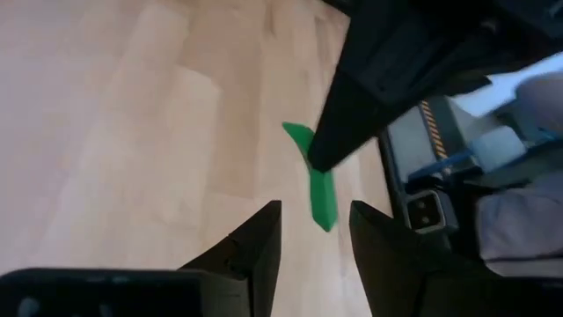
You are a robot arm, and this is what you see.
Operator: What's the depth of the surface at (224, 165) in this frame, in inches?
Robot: Around 10.5 inches.
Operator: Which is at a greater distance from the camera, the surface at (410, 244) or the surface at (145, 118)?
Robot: The surface at (145, 118).
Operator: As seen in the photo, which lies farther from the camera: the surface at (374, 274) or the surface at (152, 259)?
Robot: The surface at (152, 259).
